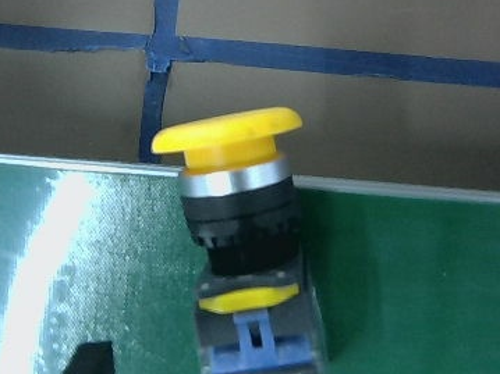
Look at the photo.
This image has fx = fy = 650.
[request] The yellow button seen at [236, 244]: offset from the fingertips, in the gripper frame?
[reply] left: 1.8 cm; up: 2.3 cm; forward: 1.4 cm
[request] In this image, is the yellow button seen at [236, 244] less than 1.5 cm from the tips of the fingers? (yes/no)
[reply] no
